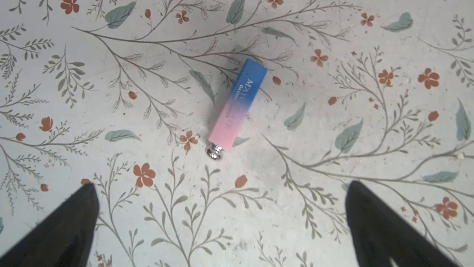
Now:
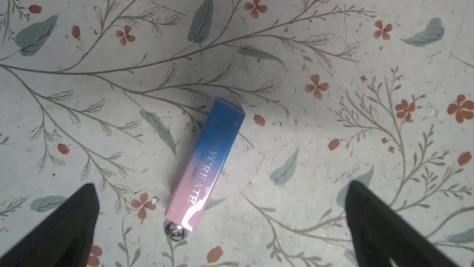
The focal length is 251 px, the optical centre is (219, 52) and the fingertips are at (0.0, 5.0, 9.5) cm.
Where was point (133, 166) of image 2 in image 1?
[182, 110]
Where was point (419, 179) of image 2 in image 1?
[398, 130]
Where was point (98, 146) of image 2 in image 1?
[158, 94]
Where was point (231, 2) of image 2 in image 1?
out of view
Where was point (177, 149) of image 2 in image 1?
[215, 99]
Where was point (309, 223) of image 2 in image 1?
[314, 160]
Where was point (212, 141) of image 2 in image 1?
[244, 84]
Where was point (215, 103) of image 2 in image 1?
[245, 62]
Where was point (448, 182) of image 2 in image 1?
[421, 134]
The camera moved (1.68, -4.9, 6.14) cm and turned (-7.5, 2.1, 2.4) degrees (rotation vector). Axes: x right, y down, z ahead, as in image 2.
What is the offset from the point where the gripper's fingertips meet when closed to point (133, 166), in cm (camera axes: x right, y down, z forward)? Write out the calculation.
Match in image 1: (182, 110)
Lens distortion: small
Without the rotation = (182, 110) rotated by (7.5, -2.1, -2.4) degrees = (175, 78)
Parallax in y = 78 − 166 = -88 px
Pixels from centre = 78 − 52 = 26 px
Depth = (focal length × move down − pixels from centre × move ahead) ÷ parallax = (251 × (-4.9) − 26 × 6.14) ÷ (-88) = (-1229.9 − 159.64) ÷ (-88) = -1389.54 ÷ (-88) = 15.8 cm
Right of the camera ≈ -5.4 cm
Down from the camera ≈ 6.7 cm
From the fingertips = (right, down, depth) − fingertips = (-5.4, 6.7, 15.8) − (0.0, 5.0, 9.5) = (-5.4, 1.7, 6.3) cm
Between the fingers? no
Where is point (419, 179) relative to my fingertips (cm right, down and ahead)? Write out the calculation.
Match in image 1: (398, 130)
Lens distortion: small
Without the rotation = (398, 130) rotated by (7.5, -2.1, -2.4) degrees = (382, 87)
Parallax in y = 87 − 179 = -92 px
Pixels from centre = 87 − 52 = 35 px
Depth = (focal length × move down − pixels from centre × move ahead) ÷ parallax = (251 × (-4.9) − 35 × 6.14) ÷ (-92) = (-1229.9 − 214.9) ÷ (-92) = -1444.8 ÷ (-92) = 15.7 cm
Right of the camera ≈ 12.5 cm
Down from the camera ≈ 7.4 cm
From the fingertips = (right, down, depth) − fingertips = (12.5, 7.4, 15.7) − (0.0, 5.0, 9.5) = (12.5, 2.4, 6.2) cm
Between the fingers? no
